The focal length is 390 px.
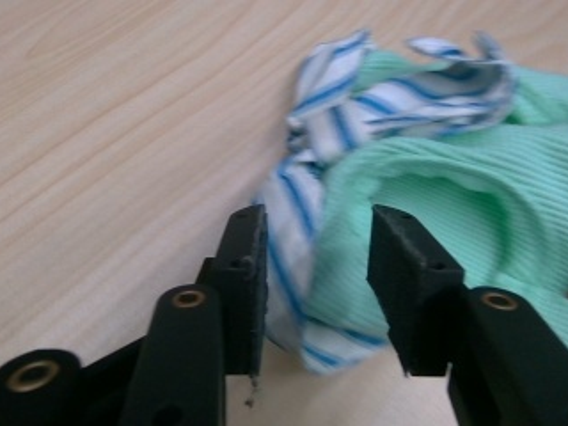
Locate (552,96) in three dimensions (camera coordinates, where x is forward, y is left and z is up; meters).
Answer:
(0.163, -0.115, 0.050)

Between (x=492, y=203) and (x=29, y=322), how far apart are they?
0.557 feet

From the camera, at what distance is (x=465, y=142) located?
14.4 cm

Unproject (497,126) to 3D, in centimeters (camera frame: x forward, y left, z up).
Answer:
(14.8, -8.3, 3.3)

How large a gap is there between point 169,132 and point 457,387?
0.14 metres

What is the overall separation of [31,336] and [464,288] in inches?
5.39

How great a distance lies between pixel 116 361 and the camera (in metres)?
0.06

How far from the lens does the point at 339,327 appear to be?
11.5 cm

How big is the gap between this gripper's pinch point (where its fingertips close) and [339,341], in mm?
33

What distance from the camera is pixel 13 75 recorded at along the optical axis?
0.561ft

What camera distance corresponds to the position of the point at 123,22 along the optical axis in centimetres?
18.7

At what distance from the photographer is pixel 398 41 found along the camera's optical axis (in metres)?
0.19

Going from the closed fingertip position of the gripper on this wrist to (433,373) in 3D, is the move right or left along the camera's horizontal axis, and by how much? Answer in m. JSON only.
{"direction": "right", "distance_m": 0.019}

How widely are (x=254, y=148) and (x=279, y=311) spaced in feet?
0.25

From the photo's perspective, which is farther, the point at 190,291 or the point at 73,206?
the point at 73,206

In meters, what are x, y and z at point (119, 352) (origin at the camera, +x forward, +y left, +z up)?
(0.066, 0.028, -0.024)

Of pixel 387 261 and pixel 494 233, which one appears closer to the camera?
pixel 387 261

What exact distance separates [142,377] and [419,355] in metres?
0.05

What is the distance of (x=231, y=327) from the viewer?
2.92 inches

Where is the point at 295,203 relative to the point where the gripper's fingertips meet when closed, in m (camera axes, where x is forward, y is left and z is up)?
(0.012, 0.007, 0.010)

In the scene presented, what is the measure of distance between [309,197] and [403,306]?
54mm

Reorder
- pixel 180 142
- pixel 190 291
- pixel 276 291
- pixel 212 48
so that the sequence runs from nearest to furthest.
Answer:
1. pixel 190 291
2. pixel 276 291
3. pixel 180 142
4. pixel 212 48

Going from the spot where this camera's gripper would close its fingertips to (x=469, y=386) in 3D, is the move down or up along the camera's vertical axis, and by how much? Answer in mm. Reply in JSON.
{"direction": "down", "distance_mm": 23}

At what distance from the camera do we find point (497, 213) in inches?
5.48

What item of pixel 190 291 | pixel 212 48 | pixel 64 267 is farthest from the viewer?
pixel 212 48

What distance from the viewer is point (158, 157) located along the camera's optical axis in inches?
6.28

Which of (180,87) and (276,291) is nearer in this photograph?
(276,291)
